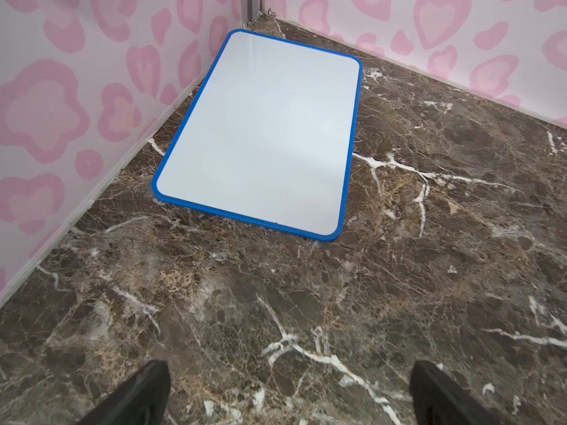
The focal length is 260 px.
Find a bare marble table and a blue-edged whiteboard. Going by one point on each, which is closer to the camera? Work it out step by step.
Bare marble table: at (486, 258), depth ≈ 27.8 cm
Blue-edged whiteboard: at (260, 130), depth ≈ 32.2 cm
Compare the depths: 27.8 < 32.2
Answer: bare marble table
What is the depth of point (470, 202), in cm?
30.8
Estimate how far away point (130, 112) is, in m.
0.329
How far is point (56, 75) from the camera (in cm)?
23.9
